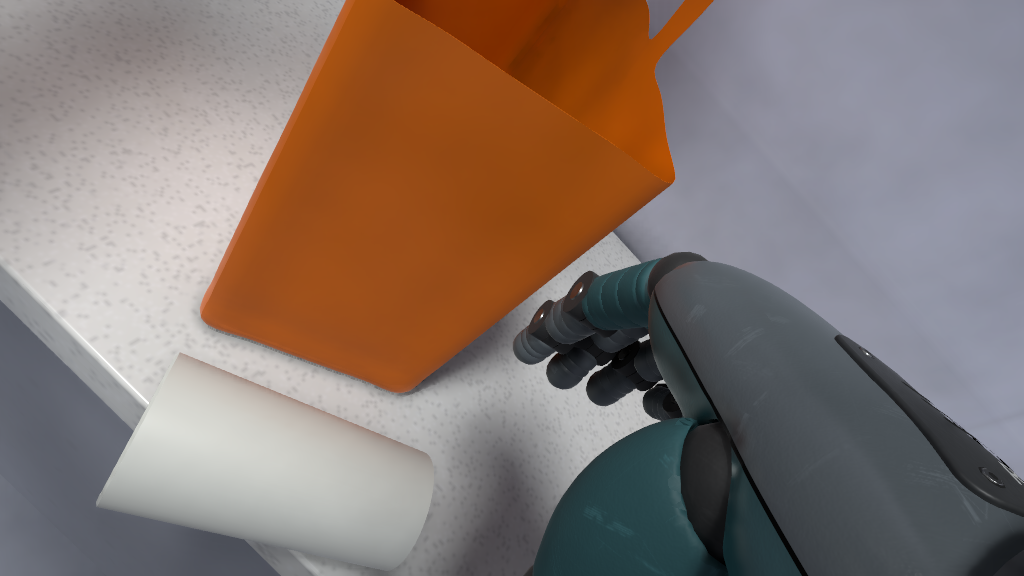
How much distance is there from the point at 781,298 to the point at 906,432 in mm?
40

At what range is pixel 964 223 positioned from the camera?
45.5cm

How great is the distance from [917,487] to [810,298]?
20.50 inches

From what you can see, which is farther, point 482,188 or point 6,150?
point 6,150

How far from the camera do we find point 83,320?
11.02 inches

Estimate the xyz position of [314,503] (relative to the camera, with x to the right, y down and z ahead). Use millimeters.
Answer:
(-83, 91, 247)

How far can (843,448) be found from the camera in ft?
0.255

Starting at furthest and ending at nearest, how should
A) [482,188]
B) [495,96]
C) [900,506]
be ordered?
[482,188]
[495,96]
[900,506]

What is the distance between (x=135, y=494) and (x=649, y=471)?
0.697ft

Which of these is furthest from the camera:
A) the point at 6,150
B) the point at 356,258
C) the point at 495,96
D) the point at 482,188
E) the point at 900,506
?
the point at 6,150

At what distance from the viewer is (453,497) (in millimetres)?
348

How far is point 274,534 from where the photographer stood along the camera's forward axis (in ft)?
0.810

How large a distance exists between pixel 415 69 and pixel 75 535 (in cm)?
74.5

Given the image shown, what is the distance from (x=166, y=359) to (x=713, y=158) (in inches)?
17.43

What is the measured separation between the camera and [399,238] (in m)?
0.247

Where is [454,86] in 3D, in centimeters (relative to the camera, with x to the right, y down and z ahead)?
(-1.8, -6.5, 18.8)

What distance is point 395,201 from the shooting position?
230 mm

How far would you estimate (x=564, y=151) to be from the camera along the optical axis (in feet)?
0.674

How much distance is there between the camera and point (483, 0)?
0.429 metres

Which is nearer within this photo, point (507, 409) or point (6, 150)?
point (6, 150)

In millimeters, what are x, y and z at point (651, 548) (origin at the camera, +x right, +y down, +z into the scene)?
(22, 41, 92)

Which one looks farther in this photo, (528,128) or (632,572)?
(528,128)

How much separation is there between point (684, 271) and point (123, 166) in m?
0.330
